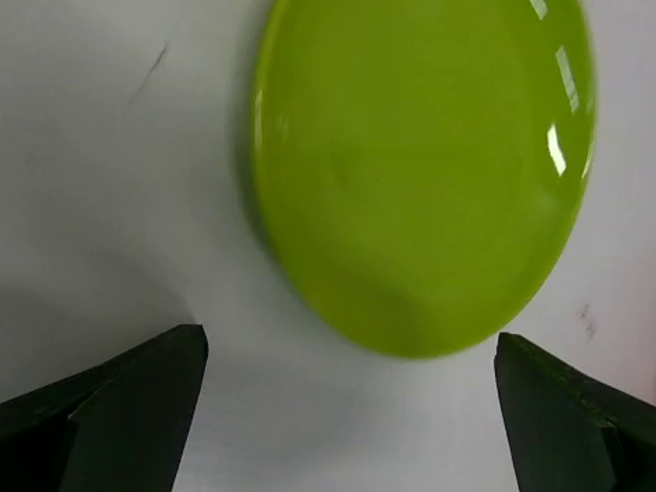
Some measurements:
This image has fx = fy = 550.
<question>Give the depth of the spot at x=151, y=32 relative to the camera.</question>
<answer>0.135 m</answer>
<question>Could you work out the distance between the spot at x=31, y=319 and the spot at x=573, y=428?</question>
<answer>0.119 m</answer>
<question>Looking at this photo, what's the depth of the spot at x=31, y=319?</question>
<answer>0.130 m</answer>
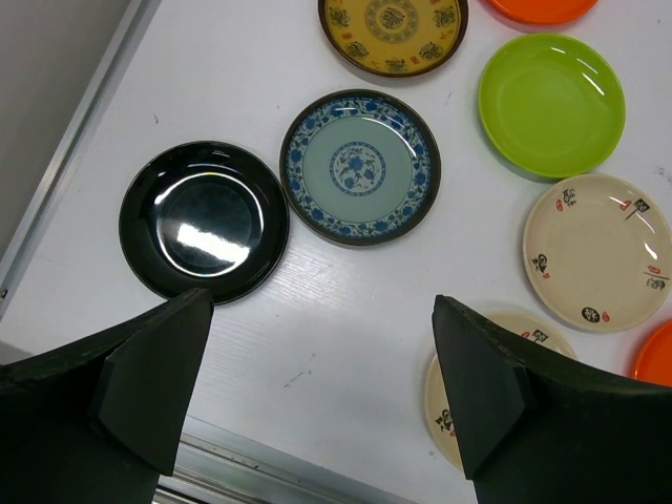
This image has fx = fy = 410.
<question>Give the depth of the spot at x=223, y=341 relative to the camera.</question>
<answer>0.370 m</answer>
<question>Could you work out the distance between the spot at x=251, y=381 and the spot at x=54, y=315?</question>
<answer>0.185 m</answer>
<question>Looking at this photo, what's the depth of the spot at x=227, y=386?</question>
<answer>0.366 m</answer>
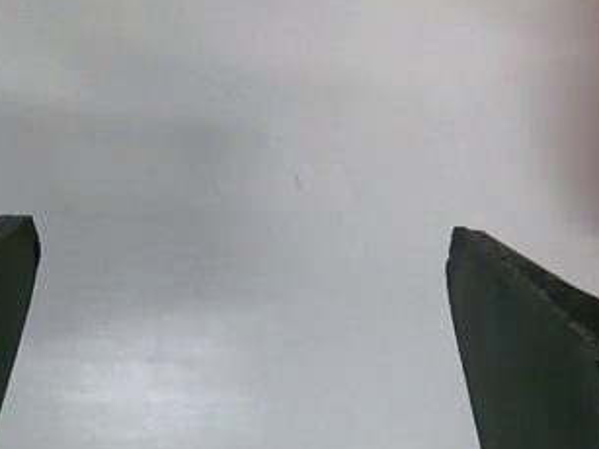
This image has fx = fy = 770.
<question>Give the depth of the spot at x=164, y=110 relative to the camera.</question>
<answer>0.260 m</answer>
<question>Could you work out the distance between the spot at x=82, y=428 and the spot at x=545, y=340?</question>
<answer>0.212 m</answer>
<question>Looking at this photo, what's the depth of the spot at x=545, y=340?</question>
<answer>0.100 m</answer>
